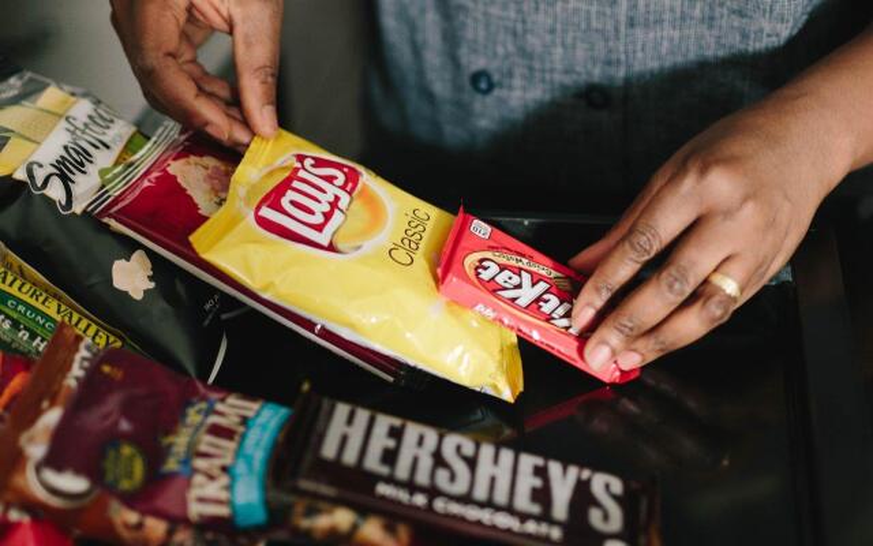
**Give me the range from the camera to the brown candy bar wrapper near (459, 482). [cm] Tell me briefly.**
Close to 42cm.

**Give me the range from the camera to the red candy wrapper near (517, 290). [cm] Tell me briefly.**
Close to 51cm.

**Give me the range from the camera to the spot at pixel (349, 202). [cm] Tell me briefly.**
Close to 53cm.

**Give me the range from the camera to the spot at pixel (83, 371). [cm] Tell me briefly.**
Close to 44cm.

**Give me the range from the camera to the spot at pixel (795, 417). [cm] Tell me briefly.**
Close to 50cm.

